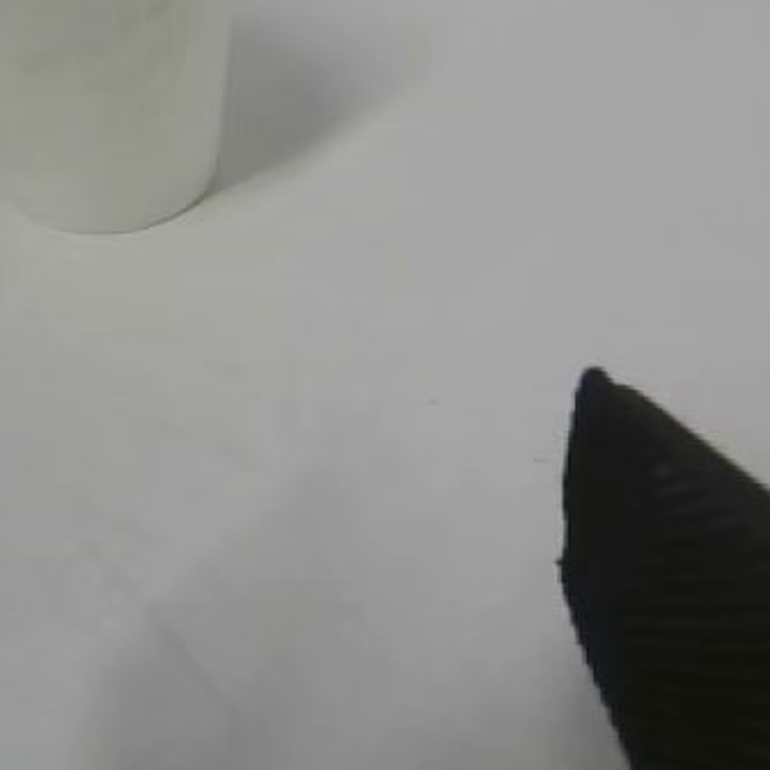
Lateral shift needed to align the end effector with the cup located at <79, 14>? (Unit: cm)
left 3.0 centimeters
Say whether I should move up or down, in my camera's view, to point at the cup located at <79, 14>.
up
